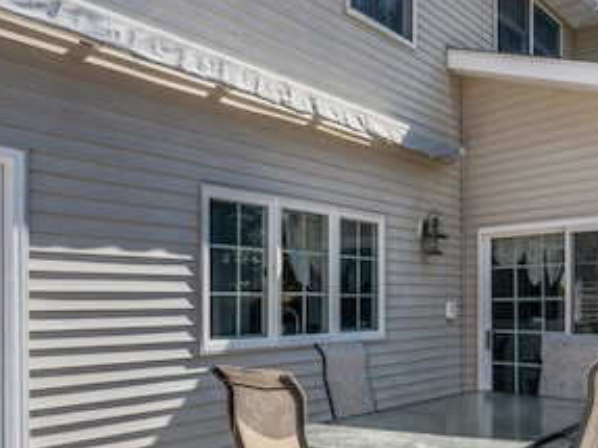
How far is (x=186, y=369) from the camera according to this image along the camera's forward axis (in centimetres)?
390

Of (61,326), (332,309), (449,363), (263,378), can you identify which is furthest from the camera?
(449,363)

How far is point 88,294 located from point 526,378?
4204 millimetres

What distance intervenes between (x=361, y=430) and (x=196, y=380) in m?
1.28

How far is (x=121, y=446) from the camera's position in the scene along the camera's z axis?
11.5ft

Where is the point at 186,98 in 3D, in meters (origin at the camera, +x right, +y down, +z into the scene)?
(-0.71, -0.78, 4.13)

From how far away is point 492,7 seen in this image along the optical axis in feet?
23.3

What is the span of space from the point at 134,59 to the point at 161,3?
0.68m

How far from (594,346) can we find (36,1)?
416 centimetres

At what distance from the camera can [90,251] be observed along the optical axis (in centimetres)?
355

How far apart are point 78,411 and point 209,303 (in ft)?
3.58

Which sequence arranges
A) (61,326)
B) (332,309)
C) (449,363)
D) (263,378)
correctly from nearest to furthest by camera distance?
(263,378) < (61,326) < (332,309) < (449,363)

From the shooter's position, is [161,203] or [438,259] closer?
[161,203]

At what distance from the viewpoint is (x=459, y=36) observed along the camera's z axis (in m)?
6.59

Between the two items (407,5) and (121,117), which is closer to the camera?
(121,117)

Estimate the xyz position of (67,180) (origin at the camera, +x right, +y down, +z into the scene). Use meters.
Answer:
(-1.28, -0.22, 3.53)

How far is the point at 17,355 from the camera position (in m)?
3.17

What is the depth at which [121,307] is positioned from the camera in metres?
3.63

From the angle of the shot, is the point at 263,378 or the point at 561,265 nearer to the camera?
the point at 263,378

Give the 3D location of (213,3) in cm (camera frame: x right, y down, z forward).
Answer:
(-55, -145, 434)

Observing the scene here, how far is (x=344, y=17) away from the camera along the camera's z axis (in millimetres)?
5341

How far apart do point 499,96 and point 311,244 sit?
2760mm

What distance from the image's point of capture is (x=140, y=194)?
382cm
